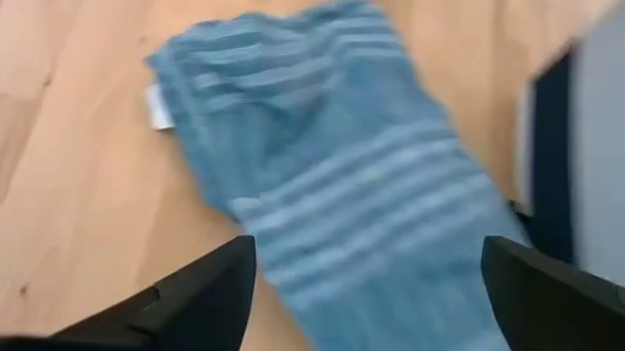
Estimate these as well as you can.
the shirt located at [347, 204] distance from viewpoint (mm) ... 285
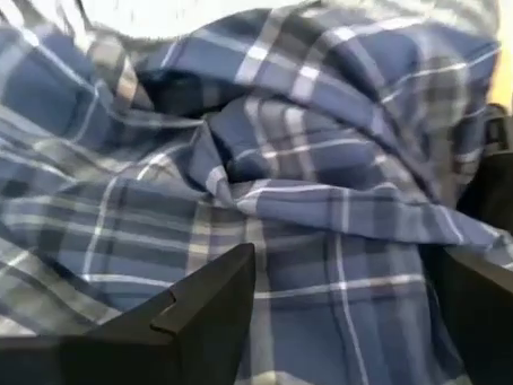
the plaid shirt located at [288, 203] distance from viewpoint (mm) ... 110
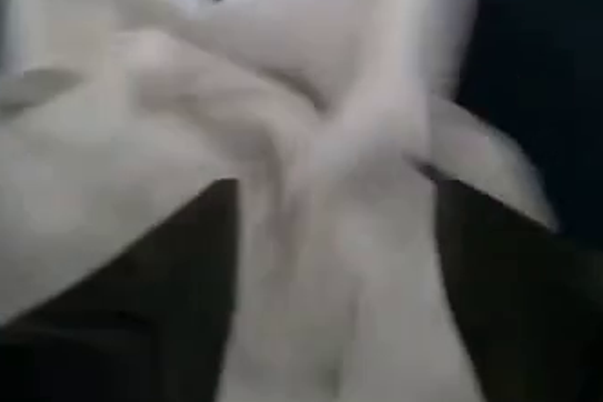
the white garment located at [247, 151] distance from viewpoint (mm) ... 142
